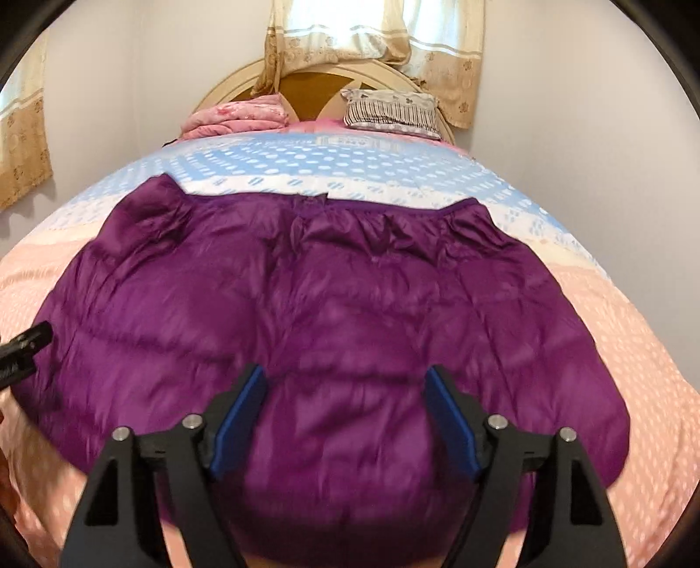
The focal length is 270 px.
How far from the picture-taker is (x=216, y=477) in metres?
0.053

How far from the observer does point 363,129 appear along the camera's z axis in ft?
3.846

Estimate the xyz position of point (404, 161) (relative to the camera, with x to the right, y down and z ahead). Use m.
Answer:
(0.169, -0.368, 0.628)

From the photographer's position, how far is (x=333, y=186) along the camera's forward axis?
42.9 centimetres

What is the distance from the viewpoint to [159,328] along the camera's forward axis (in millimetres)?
120

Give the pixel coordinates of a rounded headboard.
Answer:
(246, 78)

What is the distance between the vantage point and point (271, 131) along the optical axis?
40.48 inches

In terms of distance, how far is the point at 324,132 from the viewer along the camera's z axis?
3.320 ft

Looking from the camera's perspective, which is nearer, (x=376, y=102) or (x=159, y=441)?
(x=159, y=441)

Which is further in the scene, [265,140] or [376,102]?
[376,102]

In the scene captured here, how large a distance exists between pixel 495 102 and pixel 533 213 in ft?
4.621

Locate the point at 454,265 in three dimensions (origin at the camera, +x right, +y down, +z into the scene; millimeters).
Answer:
(91, -26, 196)

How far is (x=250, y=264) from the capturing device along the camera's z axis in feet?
0.553

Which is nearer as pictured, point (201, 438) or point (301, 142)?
point (201, 438)

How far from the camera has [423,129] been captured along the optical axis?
1.172m

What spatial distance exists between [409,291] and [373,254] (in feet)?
0.159

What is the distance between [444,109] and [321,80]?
779 millimetres

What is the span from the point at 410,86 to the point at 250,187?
145.5 centimetres
